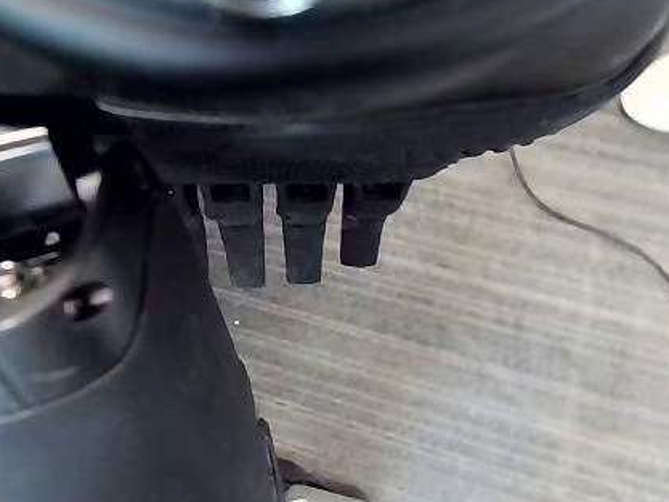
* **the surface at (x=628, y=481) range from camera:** 0.637m.
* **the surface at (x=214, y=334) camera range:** 0.072m.
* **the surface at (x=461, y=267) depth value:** 0.692m.
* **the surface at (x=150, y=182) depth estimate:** 0.064m.
